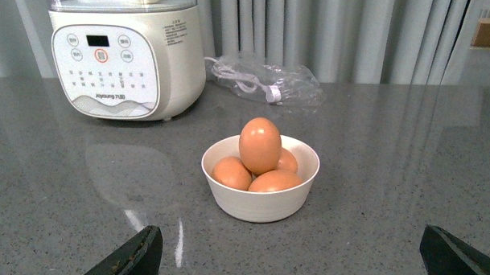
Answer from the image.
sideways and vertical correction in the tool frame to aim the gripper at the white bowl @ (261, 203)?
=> It's 0.2 inches to the left and 4.0 inches down in the gripper's frame.
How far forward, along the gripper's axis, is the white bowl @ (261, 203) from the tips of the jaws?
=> 5.9 inches in the pointing direction.
